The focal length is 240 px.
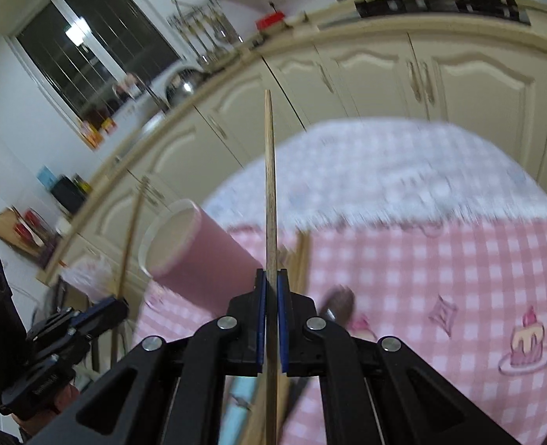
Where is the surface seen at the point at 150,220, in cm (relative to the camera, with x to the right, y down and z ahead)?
(-62.1, -0.7, 111.5)

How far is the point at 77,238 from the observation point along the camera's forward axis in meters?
0.92

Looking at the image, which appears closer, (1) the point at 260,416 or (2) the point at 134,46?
(1) the point at 260,416

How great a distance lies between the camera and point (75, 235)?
91.3 centimetres

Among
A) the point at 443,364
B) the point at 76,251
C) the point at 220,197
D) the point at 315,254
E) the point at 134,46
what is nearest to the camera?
the point at 443,364

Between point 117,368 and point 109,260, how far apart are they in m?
1.30

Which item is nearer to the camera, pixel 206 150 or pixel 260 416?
pixel 260 416

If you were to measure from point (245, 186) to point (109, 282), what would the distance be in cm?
108.2

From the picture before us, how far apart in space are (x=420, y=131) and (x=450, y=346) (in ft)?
0.84

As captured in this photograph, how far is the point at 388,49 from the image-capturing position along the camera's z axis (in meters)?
0.51

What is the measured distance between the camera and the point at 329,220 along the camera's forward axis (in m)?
0.26

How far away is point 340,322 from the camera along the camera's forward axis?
0.19 m

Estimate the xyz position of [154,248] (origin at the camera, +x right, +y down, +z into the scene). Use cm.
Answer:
(-11.5, 2.6, 21.4)

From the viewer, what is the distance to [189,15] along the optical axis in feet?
3.65

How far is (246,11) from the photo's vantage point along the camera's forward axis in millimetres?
1276

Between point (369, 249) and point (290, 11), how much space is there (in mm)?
1757

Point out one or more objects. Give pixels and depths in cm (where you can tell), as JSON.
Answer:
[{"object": "tablecloth", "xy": [446, 272], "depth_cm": 16.2}, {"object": "pale blue handle", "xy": [237, 425]}, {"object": "cream cabinet doors", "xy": [446, 76], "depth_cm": 42.7}, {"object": "dark brown spoon", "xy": [338, 302], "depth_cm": 20.1}]

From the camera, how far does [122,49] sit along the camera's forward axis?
108.6 centimetres
